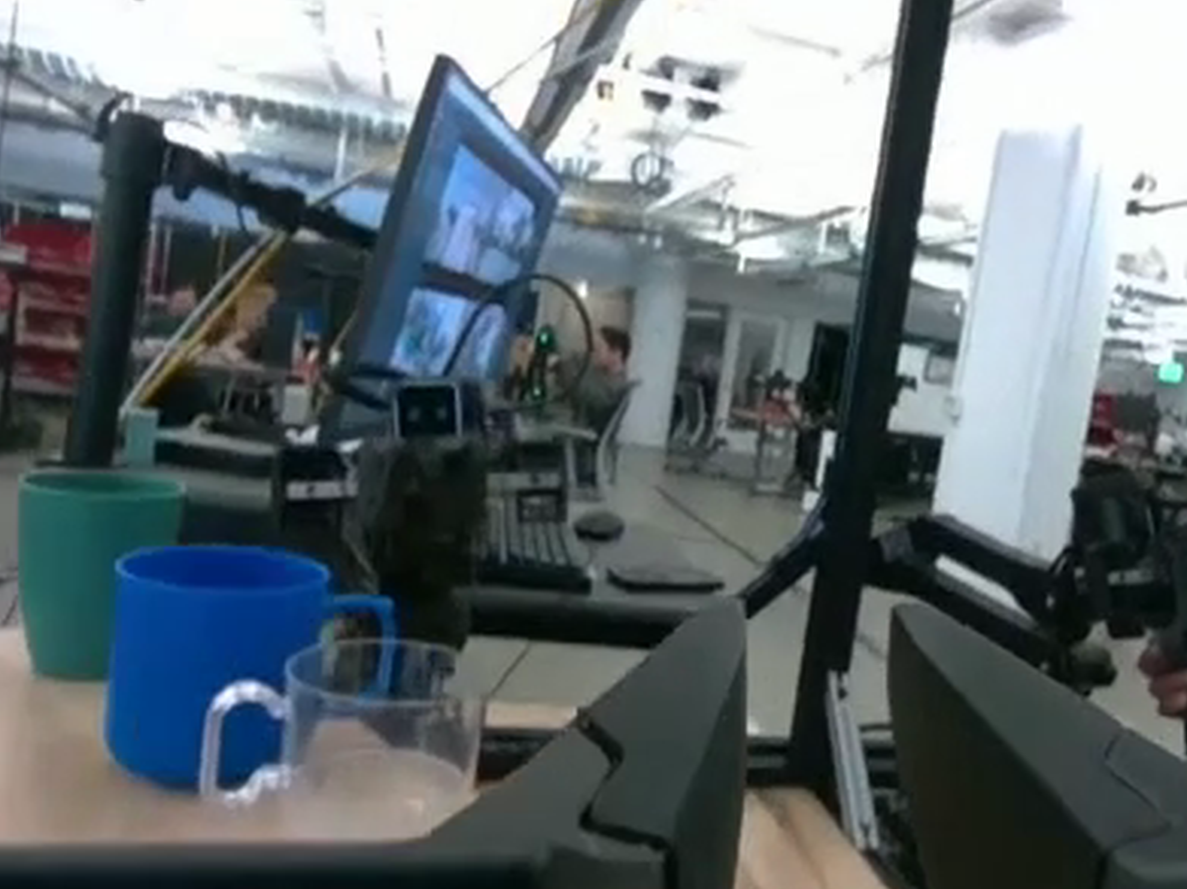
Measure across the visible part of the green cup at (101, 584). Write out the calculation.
True size ~ 12.3 cm
Endpoints: (101, 471), (101, 678)
Apparent size = 678 - 471 = 207 px
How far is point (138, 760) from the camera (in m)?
0.430
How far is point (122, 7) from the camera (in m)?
5.145
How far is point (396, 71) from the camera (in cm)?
540.8
